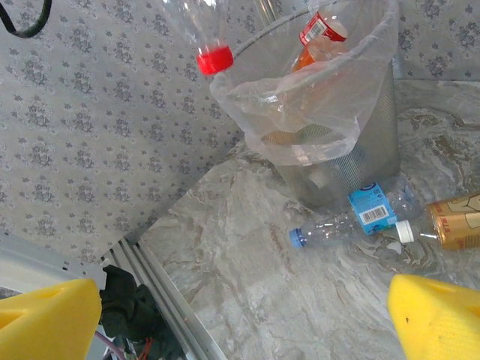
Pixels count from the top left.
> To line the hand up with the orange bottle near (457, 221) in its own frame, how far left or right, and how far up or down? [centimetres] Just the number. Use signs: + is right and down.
27.0, 12.9
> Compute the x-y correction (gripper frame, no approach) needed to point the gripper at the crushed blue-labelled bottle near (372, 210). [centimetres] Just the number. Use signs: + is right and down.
19.1, 14.8
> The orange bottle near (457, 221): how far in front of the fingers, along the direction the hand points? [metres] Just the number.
0.235
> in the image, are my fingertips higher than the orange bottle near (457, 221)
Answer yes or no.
No
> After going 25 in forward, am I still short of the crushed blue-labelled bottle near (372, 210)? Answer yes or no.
No
